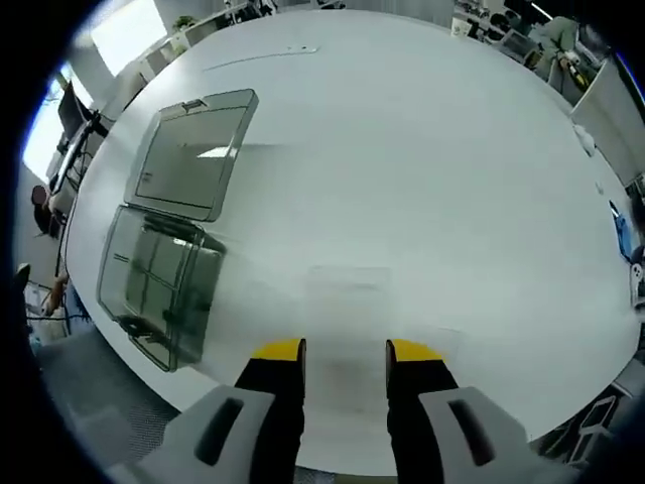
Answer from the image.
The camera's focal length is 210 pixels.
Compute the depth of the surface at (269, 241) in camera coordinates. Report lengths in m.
0.174 meters
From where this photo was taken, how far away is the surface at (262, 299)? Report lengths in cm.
16.0 centimeters
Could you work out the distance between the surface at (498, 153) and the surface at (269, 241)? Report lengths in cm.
29.5 centimeters
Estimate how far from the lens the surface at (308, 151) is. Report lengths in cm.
19.9 centimeters
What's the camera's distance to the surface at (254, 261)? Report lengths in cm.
16.9 centimeters
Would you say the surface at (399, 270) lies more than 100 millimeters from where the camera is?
Yep
